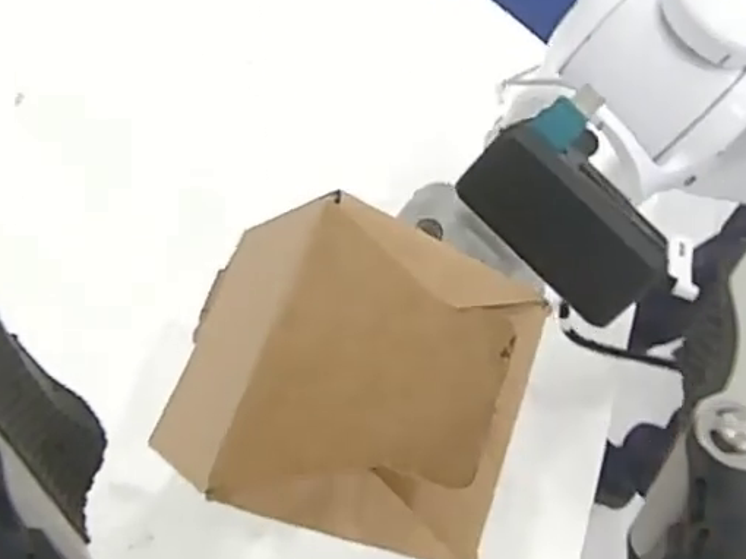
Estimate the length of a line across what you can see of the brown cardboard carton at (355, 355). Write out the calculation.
Actual size ~ 8.4 cm
Endpoints: (305, 528), (395, 219)
Size in pixels = sqrt((395 - 305)**2 + (528 - 219)**2) = 322 px
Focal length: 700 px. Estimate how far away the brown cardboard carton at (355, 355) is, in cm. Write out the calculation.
Depth = focal length * actual size / size in pixels = 700 * 8.4 / 322 = 18.3 cm
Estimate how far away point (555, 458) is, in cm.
47.2
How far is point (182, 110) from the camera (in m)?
0.468
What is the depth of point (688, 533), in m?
0.077
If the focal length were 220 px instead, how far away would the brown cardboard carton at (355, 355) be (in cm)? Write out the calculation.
Depth = focal length * actual size / size in pixels = 220 * 8.4 / 322 = 5.7 cm
